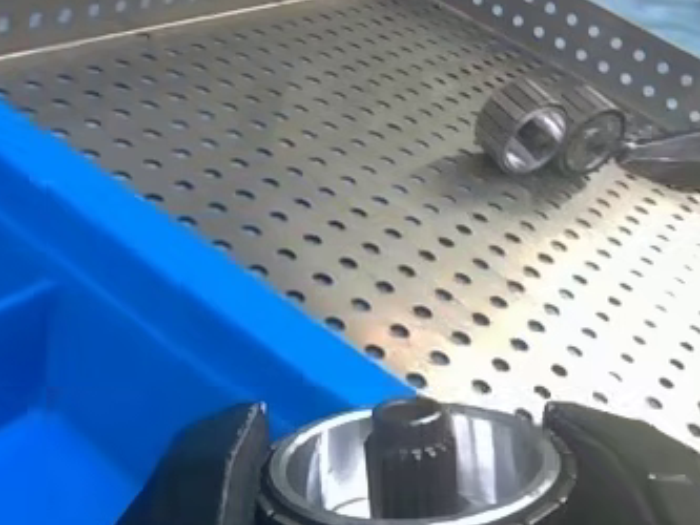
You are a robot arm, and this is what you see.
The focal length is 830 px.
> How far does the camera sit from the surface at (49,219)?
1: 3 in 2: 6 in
2
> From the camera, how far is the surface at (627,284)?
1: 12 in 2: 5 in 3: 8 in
1
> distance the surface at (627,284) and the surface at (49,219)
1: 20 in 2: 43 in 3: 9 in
3
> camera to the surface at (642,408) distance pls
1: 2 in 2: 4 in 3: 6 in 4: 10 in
4
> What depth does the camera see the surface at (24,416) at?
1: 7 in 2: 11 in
1
